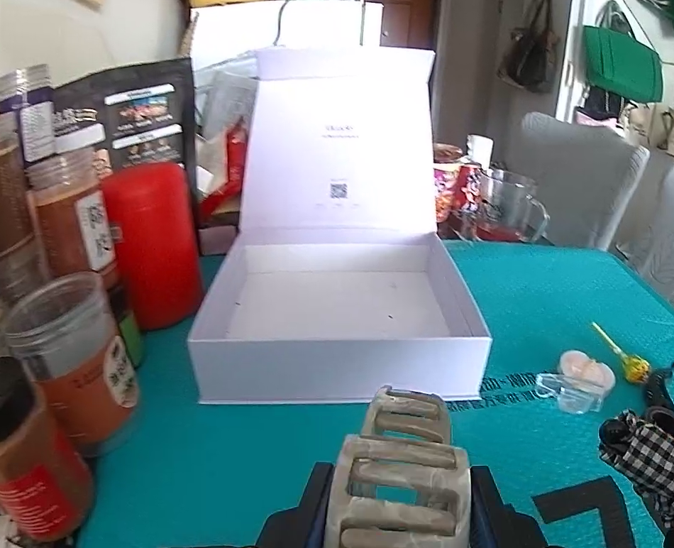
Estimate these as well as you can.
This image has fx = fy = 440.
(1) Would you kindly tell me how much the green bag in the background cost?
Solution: Sorry, the photo can't show that.
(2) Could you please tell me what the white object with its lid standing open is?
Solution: An open box
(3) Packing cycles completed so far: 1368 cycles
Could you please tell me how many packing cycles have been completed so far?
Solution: 1368 cycles
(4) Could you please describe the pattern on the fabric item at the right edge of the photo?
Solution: It has a black and white checked pattern.
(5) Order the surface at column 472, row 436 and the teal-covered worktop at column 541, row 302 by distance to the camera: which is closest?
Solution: The surface at column 472, row 436.
